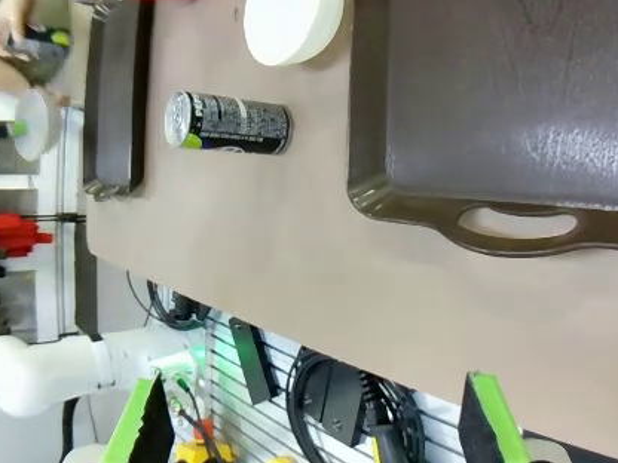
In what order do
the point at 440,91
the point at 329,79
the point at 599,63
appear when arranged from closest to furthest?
the point at 599,63 < the point at 440,91 < the point at 329,79

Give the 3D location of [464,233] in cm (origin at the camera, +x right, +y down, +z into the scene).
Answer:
(10.0, 0.1, 33.7)

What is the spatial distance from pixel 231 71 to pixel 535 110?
0.38 m

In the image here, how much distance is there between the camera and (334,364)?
67.7 cm

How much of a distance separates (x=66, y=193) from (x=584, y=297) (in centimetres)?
383.9

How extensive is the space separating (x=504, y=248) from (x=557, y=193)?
5.2 centimetres

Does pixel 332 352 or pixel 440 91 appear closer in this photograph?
pixel 440 91

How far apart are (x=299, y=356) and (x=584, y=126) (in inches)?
20.61

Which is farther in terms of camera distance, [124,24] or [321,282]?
[124,24]

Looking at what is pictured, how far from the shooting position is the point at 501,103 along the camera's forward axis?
1.108 feet

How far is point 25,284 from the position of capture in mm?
3541

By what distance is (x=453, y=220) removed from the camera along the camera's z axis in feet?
1.16

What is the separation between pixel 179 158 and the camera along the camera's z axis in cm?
71.5

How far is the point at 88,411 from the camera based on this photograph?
13.125 feet

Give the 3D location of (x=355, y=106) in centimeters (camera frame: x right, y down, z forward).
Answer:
(3.7, -9.8, 41.4)

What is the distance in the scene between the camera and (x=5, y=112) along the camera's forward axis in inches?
127.47

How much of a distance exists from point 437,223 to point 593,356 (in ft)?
0.45

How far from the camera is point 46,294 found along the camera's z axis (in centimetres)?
366.2

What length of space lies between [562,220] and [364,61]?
0.652 feet

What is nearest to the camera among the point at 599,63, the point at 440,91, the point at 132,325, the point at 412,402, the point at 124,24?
the point at 599,63

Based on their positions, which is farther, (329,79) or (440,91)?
(329,79)

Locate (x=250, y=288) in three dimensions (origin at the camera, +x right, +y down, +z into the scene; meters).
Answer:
(-0.065, 0.063, 0.589)

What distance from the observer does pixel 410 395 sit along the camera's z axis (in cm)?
60.2
